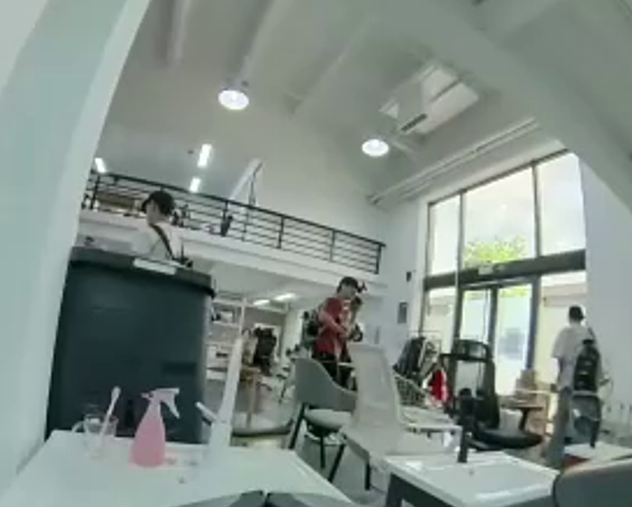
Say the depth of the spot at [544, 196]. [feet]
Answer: 18.4 feet.
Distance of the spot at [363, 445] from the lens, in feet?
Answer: 4.7 feet.
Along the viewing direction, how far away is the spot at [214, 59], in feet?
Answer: 20.3 feet.
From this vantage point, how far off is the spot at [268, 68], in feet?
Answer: 20.6 feet.
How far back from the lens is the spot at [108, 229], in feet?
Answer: 15.5 feet.
